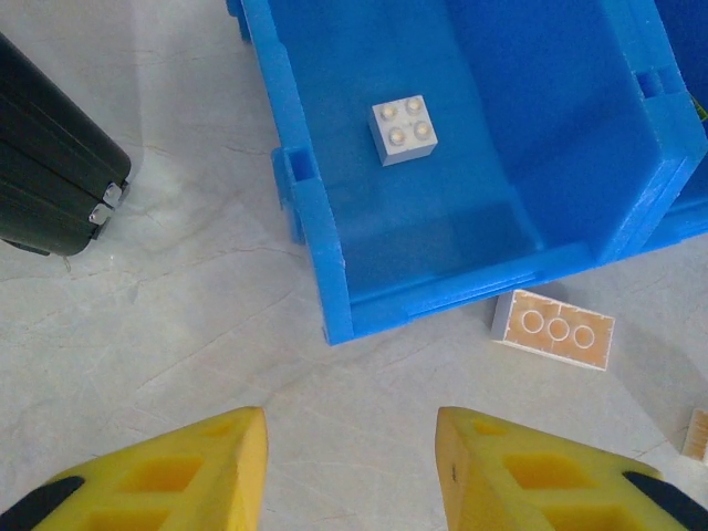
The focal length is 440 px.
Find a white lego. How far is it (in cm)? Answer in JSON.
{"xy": [402, 126], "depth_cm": 25.3}
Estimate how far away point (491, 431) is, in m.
0.078
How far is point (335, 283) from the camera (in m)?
0.166
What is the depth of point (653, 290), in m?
0.281
